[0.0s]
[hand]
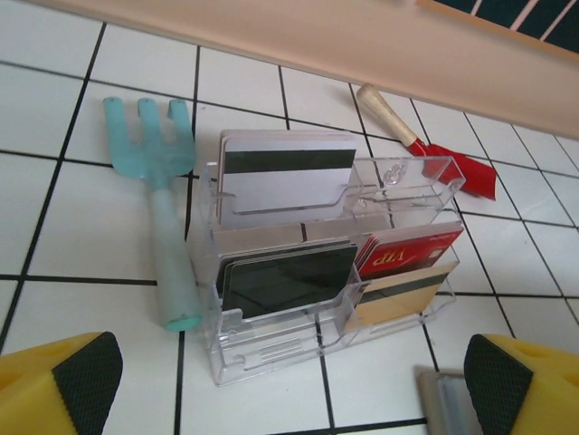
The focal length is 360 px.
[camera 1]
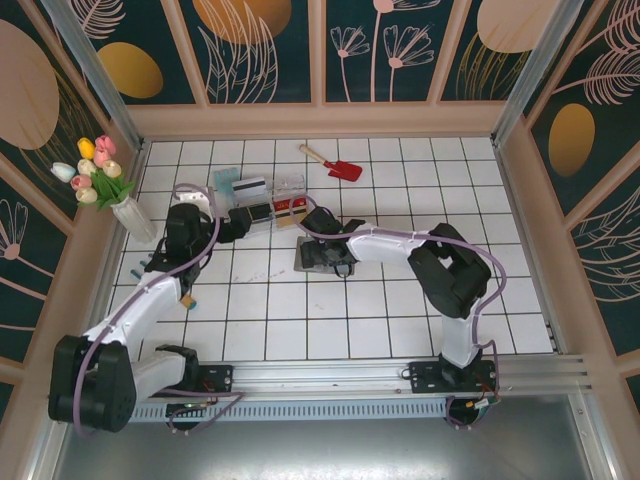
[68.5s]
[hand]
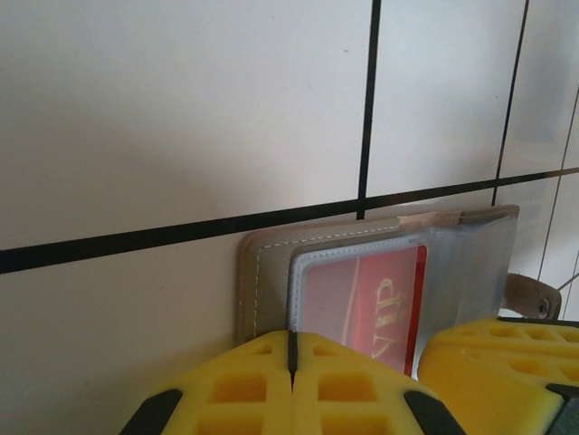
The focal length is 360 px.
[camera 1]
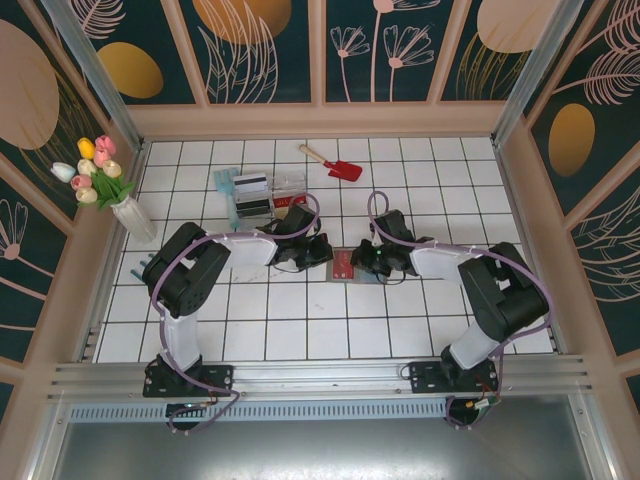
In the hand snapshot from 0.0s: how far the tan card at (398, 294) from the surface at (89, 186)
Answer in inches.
It's about 9.8 inches.
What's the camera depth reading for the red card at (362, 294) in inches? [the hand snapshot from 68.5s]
Close to 4.4 inches.
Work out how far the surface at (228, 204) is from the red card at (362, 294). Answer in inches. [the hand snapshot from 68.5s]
My estimate is 2.1 inches.
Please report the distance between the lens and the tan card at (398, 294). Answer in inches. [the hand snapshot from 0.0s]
Its depth is about 10.5 inches.
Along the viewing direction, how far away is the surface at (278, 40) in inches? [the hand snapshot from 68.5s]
Looks like 3.2 inches.
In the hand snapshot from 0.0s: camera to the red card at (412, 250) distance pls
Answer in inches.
Roughly 10.2 inches from the viewpoint.
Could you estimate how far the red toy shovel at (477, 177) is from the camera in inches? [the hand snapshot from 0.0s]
The red toy shovel at (477, 177) sits about 17.2 inches away.
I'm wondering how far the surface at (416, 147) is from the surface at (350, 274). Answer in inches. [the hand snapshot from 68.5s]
Looks like 2.1 inches.
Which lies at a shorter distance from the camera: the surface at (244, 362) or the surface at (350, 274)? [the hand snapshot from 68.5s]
I'd say the surface at (244, 362).
